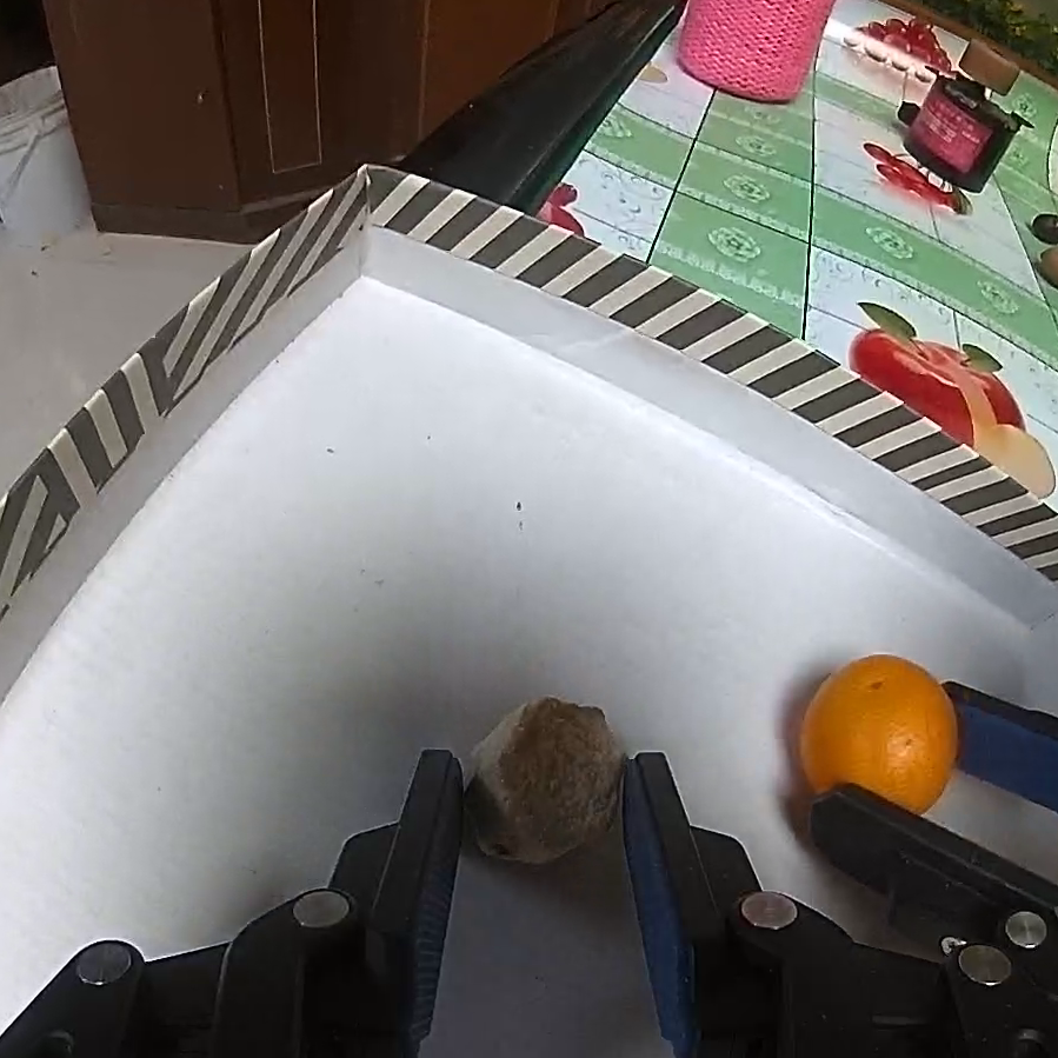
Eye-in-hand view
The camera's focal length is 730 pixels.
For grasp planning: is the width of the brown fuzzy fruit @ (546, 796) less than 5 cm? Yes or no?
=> Yes.
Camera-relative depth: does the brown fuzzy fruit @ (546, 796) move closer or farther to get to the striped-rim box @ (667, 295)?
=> Farther.
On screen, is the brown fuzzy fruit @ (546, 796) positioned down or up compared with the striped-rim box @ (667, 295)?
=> Down.
